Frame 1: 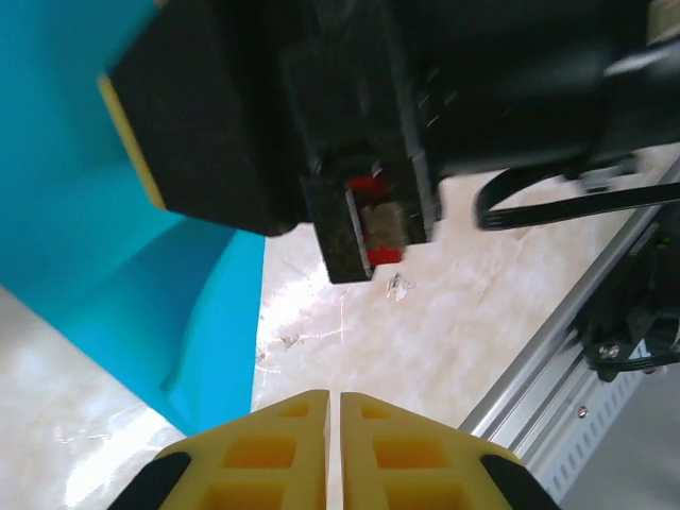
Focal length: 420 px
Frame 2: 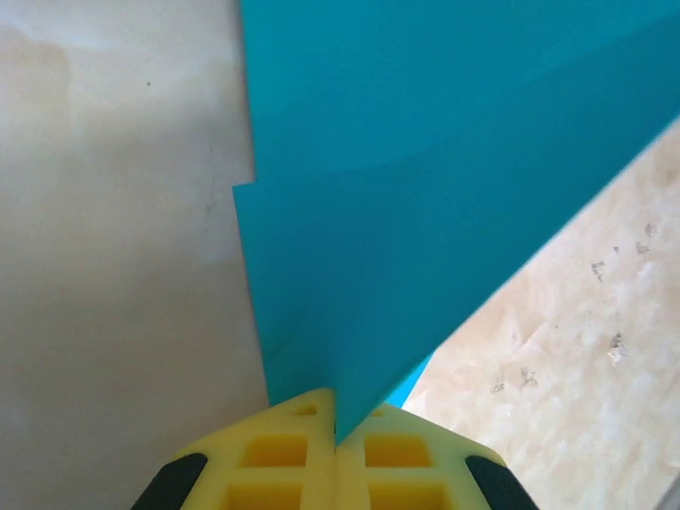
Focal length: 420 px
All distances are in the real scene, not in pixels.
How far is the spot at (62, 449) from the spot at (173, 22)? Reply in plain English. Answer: approx 8.0 cm
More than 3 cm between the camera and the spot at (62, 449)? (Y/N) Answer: Y
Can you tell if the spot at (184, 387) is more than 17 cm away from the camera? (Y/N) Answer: N
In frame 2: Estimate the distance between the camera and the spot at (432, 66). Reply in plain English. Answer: Estimated at 10.3 cm.
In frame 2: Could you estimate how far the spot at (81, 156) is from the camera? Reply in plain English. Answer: It's about 7.2 cm away.
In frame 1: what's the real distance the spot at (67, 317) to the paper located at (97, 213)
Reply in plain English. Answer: ~3.7 cm
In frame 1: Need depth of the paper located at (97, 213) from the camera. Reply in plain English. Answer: 14.2 cm.
